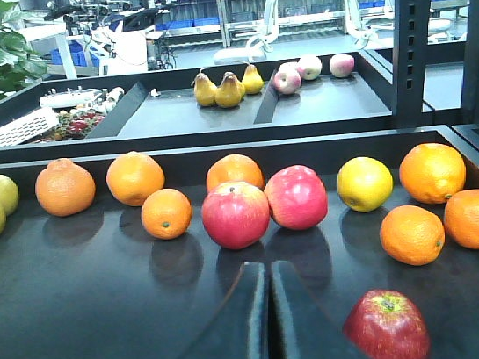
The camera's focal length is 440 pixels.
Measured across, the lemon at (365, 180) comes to 8.0 centimeters.
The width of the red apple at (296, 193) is 7.9 centimeters.
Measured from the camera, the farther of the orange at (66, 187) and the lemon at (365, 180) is the orange.
